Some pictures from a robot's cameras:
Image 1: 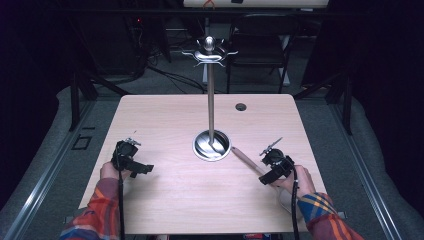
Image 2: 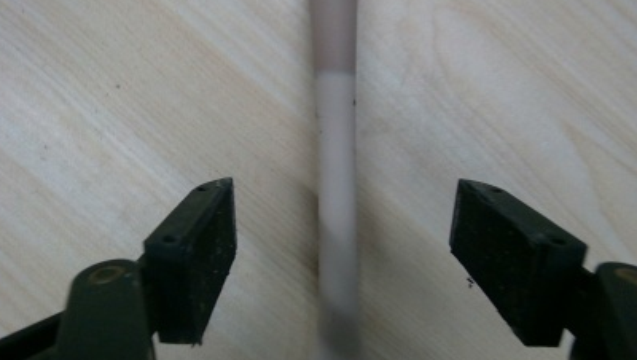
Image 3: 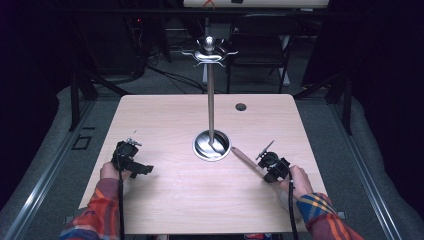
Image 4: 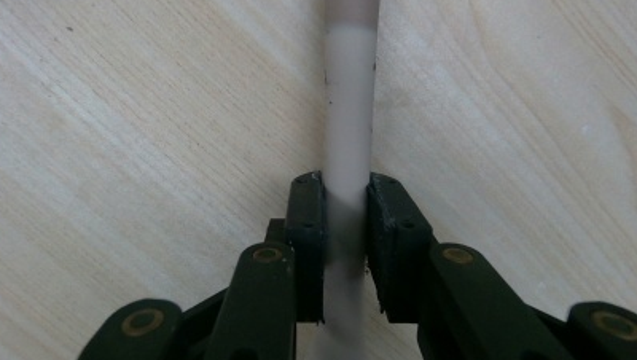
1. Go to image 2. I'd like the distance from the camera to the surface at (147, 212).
5.1 inches
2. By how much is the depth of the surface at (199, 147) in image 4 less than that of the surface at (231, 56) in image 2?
1.0 inches
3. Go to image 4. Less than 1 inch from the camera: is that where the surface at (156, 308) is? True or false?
False
